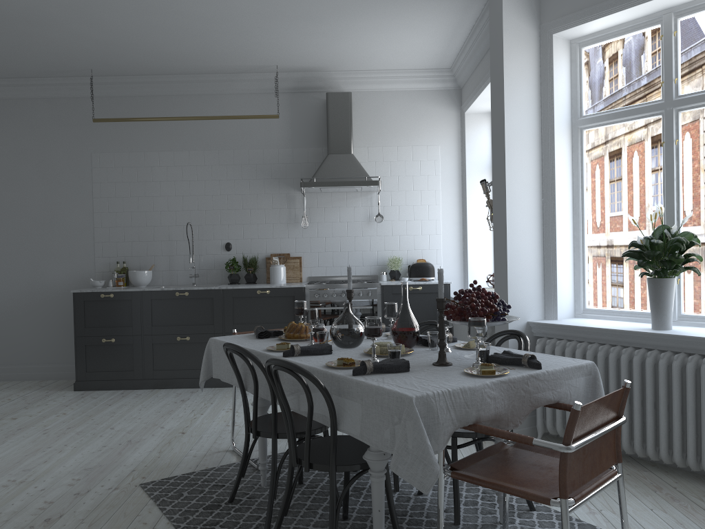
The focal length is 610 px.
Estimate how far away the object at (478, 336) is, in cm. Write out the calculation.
Endpoints: (477, 317), (477, 367)
Actual span ≈ 22.0 cm
Apparent span = 367 − 317 = 50 px
Distance = focal length × actual span ÷ apparent span = 610 × 22.0 ÷ 50 = 268.4 cm
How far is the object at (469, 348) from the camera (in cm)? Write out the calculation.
Endpoints: (453, 346), (490, 345)
Actual span ≈ 19.0 cm
Apparent span = √((490 − 453)² + (346 − 345)²) = 37 px
Distance = focal length × actual span ÷ apparent span = 610 × 19.0 ÷ 37 = 313.2 cm
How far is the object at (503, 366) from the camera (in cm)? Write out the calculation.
Endpoints: (493, 363), (515, 367)
Actual span ≈ 9.4 cm
Apparent span = √((515 − 493)² + (367 − 363)²) = 22 px
Distance = focal length × actual span ÷ apparent span = 610 × 9.4 ÷ 22 = 260.6 cm
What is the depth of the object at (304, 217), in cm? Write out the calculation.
Endpoints: (305, 195), (302, 227)
Actual span ≈ 35.2 cm
Apparent span = √((305 − 302)² + (227 − 195)²) = 32 px
Distance = focal length × actual span ÷ apparent span = 610 × 35.2 ÷ 32 = 671.0 cm
